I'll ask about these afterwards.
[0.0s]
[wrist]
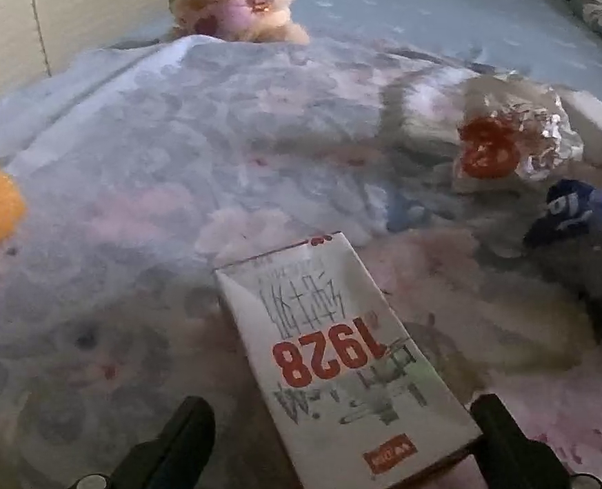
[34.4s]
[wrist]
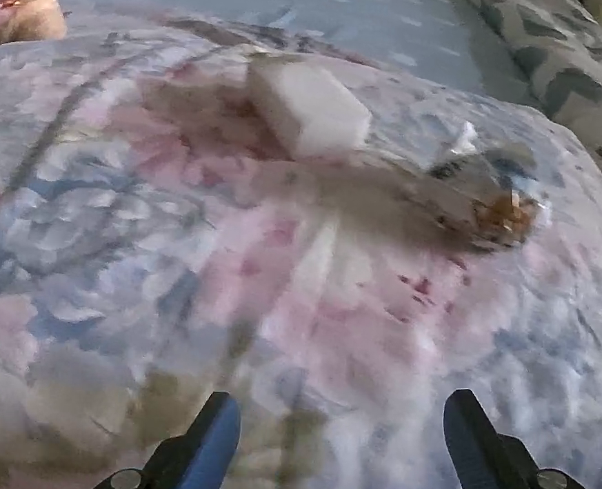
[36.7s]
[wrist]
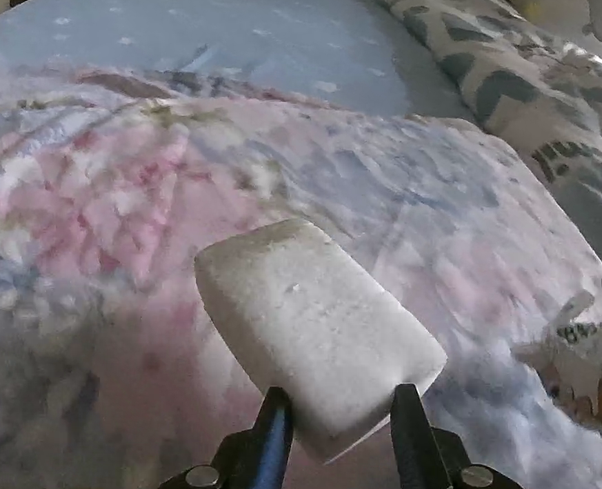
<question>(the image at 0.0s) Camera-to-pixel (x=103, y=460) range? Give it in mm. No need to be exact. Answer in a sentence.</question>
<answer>The estimated depth of pixel (x=103, y=460) from the camera is 117 millimetres.</answer>
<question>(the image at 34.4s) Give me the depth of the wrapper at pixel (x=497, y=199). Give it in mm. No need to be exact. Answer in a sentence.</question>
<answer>The wrapper at pixel (x=497, y=199) appears at a camera distance of 200 millimetres.</answer>
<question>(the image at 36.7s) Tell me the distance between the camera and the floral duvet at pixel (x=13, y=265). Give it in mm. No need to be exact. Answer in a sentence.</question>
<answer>Along the camera's viewing axis, the floral duvet at pixel (x=13, y=265) is 186 millimetres out.</answer>
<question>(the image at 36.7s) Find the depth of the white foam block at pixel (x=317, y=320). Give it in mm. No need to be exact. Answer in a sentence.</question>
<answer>From the lens, the white foam block at pixel (x=317, y=320) is about 124 millimetres away.</answer>
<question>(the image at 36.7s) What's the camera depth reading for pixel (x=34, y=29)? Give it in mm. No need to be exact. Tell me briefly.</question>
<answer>The z-distance from the camera to pixel (x=34, y=29) is 684 millimetres.</answer>
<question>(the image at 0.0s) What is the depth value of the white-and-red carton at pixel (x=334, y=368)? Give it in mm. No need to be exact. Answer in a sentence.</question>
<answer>Looking through the camera, the white-and-red carton at pixel (x=334, y=368) is about 110 millimetres away.</answer>
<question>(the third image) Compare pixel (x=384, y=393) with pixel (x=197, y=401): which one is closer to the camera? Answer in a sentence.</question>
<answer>Looking at pixel (x=384, y=393) and pixel (x=197, y=401), the camera sits closer to pixel (x=384, y=393).</answer>
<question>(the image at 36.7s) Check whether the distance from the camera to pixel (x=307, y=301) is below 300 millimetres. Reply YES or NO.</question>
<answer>YES</answer>
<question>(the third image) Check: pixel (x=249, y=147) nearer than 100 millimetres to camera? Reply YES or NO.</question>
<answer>NO</answer>
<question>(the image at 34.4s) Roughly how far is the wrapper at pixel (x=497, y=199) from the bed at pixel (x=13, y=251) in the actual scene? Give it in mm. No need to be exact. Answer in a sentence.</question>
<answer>In the real scene, the wrapper at pixel (x=497, y=199) and the bed at pixel (x=13, y=251) are separated by 238 millimetres, point to point.</answer>
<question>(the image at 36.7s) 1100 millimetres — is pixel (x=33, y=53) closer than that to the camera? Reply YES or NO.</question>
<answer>YES</answer>
